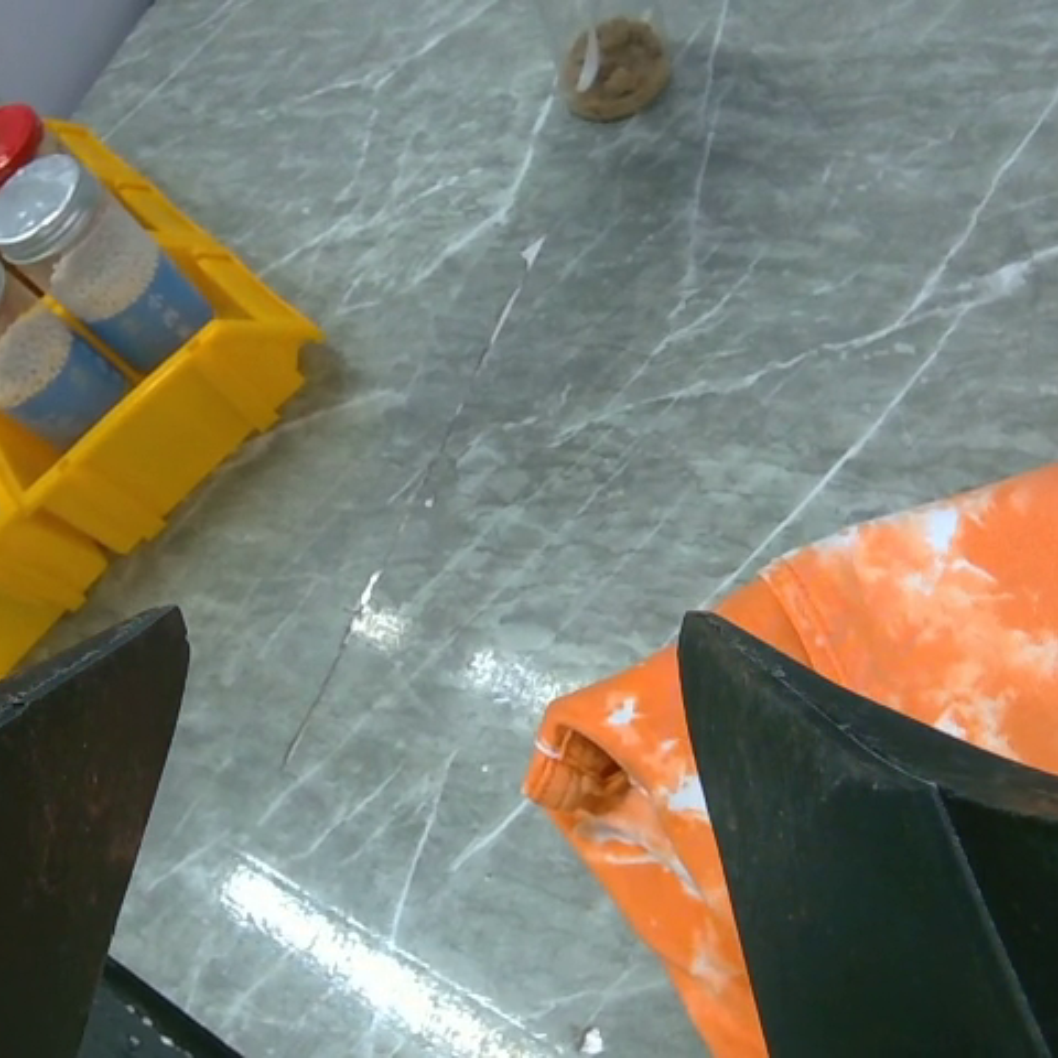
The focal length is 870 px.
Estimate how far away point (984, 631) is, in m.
0.29
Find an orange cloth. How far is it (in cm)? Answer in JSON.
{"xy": [981, 611], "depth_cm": 29.1}
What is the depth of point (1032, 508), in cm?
29.5
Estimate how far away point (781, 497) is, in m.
0.38
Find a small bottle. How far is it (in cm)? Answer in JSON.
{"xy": [56, 225], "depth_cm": 40.3}
